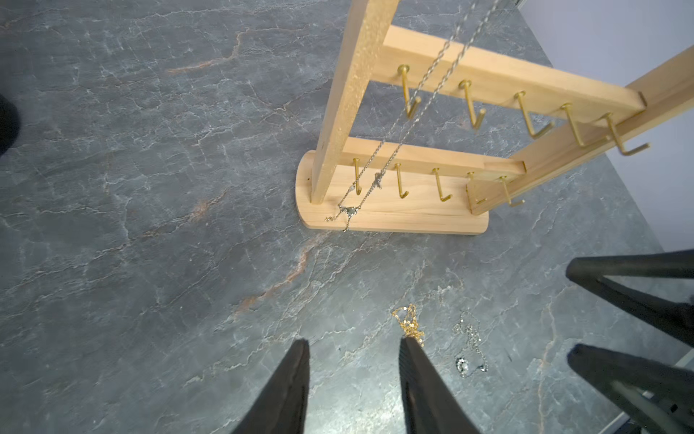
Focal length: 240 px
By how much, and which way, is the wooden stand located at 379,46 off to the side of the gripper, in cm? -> Close to 1.4 centimeters right.
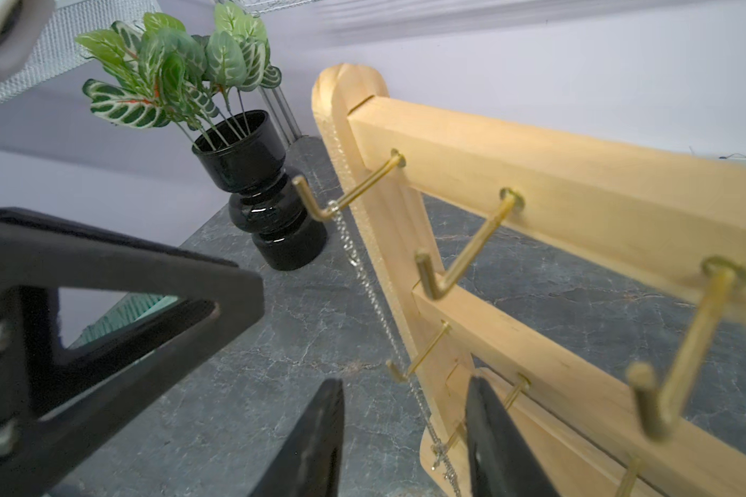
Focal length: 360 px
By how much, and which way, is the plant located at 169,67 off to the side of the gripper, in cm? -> Close to 22.2 centimeters left.
